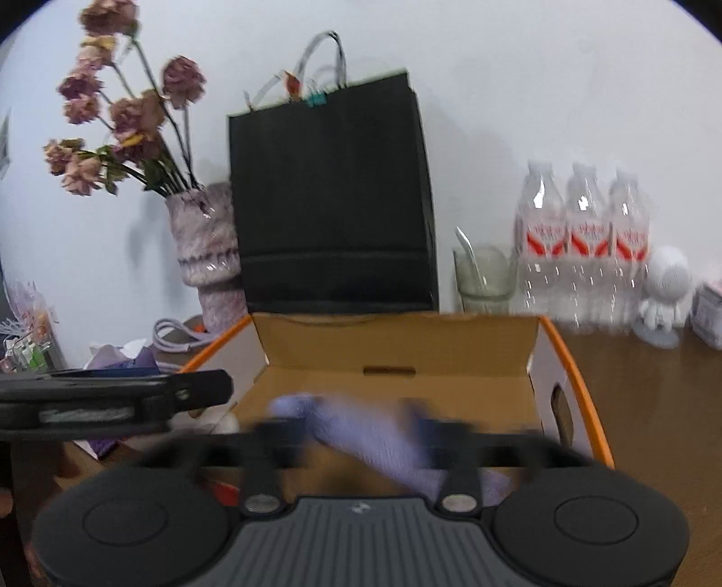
Query: Can you tell me which is farther away, the point at (368,231) or the point at (114,230)?
A) the point at (114,230)
B) the point at (368,231)
Result: A) the point at (114,230)
Query: Checking: how far is the point at (256,255) from my camera right now?
A) 16.8 in
B) 50.0 in
C) 86.3 in
D) 29.0 in
Result: A) 16.8 in
Query: Estimate depth: the point at (443,459).
A) 8.2 in
B) 13.6 in
C) 4.9 in
D) 3.0 in
Result: D) 3.0 in
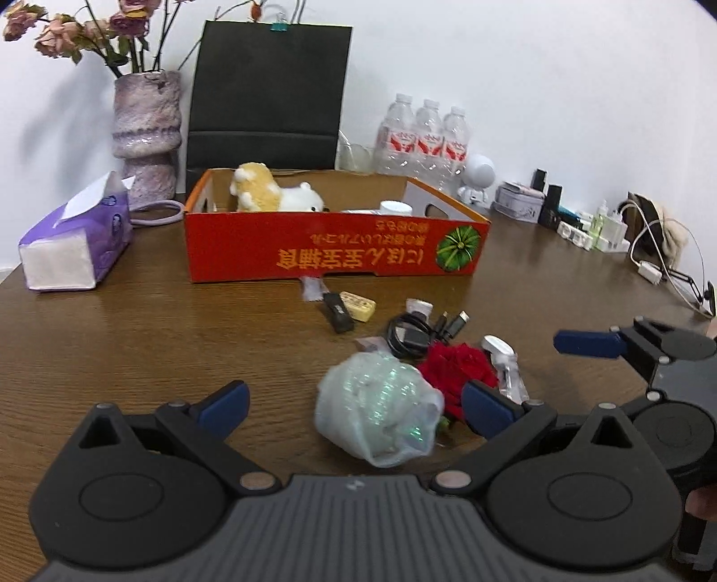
Query: Can you tell me which is farther away, the point at (377,205) or the point at (632,379)?
A) the point at (377,205)
B) the point at (632,379)
Result: A) the point at (377,205)
Query: Checking: how far is the point at (448,227) from my camera right now?
A) 13.7 in
B) 4.3 in
C) 7.7 in
D) 24.6 in
Result: A) 13.7 in
Query: Estimate depth: the point at (470,262).
A) 31.5 in
B) 15.3 in
C) 3.6 in
D) 7.4 in
Result: B) 15.3 in
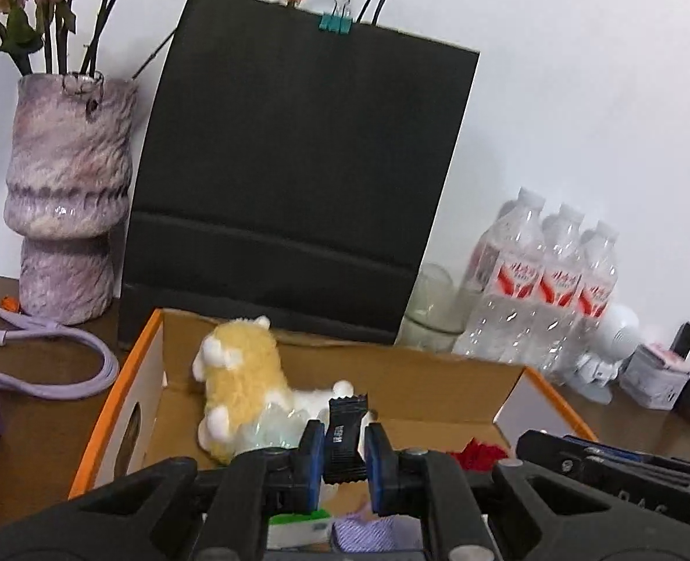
Query: Can you tell me which is farther away, the point at (299,67) or the point at (296,462)?
A) the point at (299,67)
B) the point at (296,462)
Result: A) the point at (299,67)
Query: Checking: how far is the point at (164,125) from my camera right now?
A) 19.6 in
B) 12.6 in
Result: B) 12.6 in
Query: Estimate depth: the point at (639,426).
A) 64.6 in
B) 18.7 in
C) 34.8 in
Result: B) 18.7 in
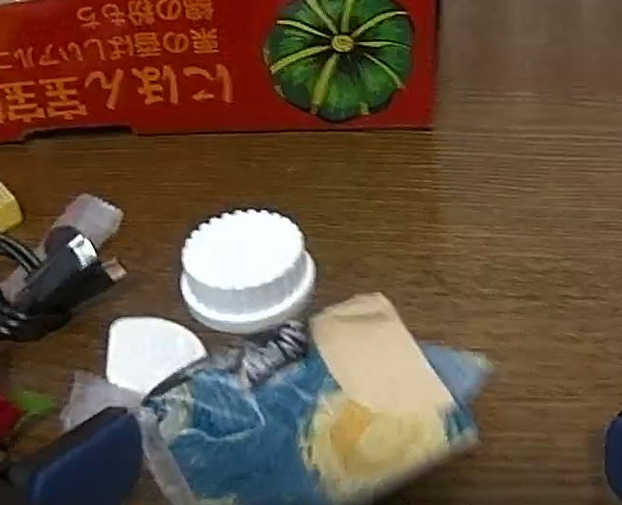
Query: Can you tell me which is farther away, the point at (220,504) or the point at (533,225)?
A) the point at (533,225)
B) the point at (220,504)
Result: A) the point at (533,225)
Query: Checking: how far is the point at (81,457) from my camera right now?
A) 2.0 in
B) 1.0 in
C) 4.2 in
D) 8.8 in
Result: C) 4.2 in
Query: Estimate depth: the point at (350,243).
A) 9.4 in
B) 6.5 in
Result: A) 9.4 in
